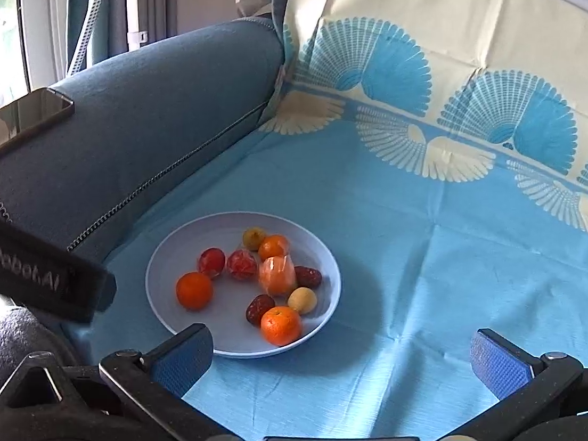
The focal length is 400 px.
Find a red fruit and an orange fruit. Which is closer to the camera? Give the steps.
Red fruit: at (211, 262), depth ~ 39.7 cm
Orange fruit: at (282, 322), depth ~ 34.6 cm
Depths: 34.6 < 39.7
Closer to the camera: orange fruit
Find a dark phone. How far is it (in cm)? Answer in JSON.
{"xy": [39, 101], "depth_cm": 32.6}
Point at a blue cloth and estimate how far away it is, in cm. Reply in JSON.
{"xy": [439, 262], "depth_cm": 48.9}
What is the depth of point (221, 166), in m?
0.574
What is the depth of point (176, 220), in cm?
45.5
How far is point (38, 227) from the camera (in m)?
0.298
